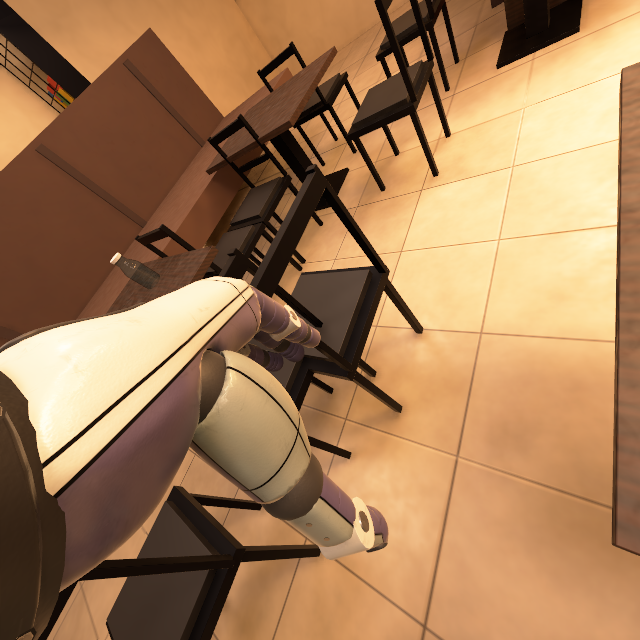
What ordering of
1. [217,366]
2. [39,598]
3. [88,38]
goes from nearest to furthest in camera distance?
1. [39,598]
2. [217,366]
3. [88,38]

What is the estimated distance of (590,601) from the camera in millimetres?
739

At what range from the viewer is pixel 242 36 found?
4.886 m

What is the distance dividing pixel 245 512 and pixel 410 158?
246.2 cm

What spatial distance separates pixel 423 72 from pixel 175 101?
119.43 inches

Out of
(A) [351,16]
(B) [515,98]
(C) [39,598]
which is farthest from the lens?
(A) [351,16]

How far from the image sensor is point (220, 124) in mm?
3704

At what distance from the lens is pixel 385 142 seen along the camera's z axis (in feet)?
8.119

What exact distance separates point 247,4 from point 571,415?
22.530 feet

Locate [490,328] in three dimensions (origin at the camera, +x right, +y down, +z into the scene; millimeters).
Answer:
(703, 35, 1215)

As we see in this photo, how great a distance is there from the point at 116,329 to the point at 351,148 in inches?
119.79

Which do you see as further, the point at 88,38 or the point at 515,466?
the point at 88,38

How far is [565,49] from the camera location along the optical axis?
1.782 metres

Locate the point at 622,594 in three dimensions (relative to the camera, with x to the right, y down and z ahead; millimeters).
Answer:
(736, 668, 717)

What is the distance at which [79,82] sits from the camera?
9.826 ft

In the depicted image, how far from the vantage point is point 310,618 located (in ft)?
3.510

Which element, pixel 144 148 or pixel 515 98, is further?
pixel 144 148

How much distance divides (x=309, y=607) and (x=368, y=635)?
24.2 cm

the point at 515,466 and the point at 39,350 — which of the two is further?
the point at 515,466

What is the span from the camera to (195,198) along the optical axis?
244.6 centimetres

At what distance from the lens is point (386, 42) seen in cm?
220.1

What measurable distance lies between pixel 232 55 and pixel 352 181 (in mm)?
4226

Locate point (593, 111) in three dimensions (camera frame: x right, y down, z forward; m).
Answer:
(1.345, -1.025, 1.450)
